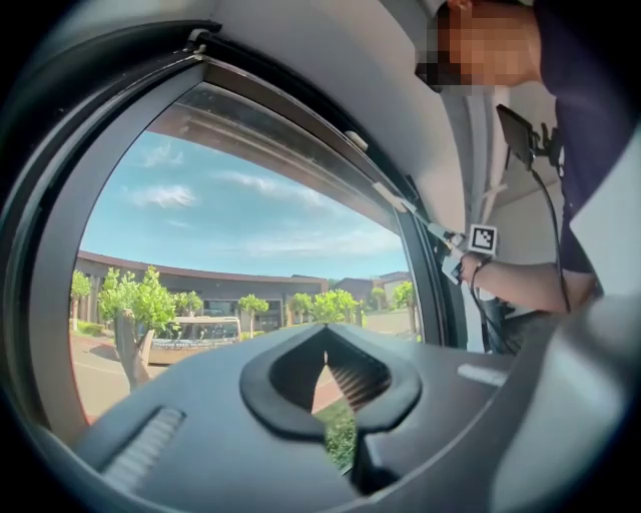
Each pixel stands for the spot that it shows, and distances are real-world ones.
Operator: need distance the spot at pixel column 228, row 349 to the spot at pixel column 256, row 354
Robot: Roughly 1.7 centimetres in a straight line.
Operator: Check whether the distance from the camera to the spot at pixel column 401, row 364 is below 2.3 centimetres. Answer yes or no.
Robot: No.
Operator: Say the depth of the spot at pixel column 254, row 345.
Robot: Around 7.2 centimetres.
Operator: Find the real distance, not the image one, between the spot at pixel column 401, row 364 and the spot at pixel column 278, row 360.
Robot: They're about 5.7 centimetres apart.
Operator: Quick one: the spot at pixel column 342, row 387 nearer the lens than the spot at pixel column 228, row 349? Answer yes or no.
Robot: No.
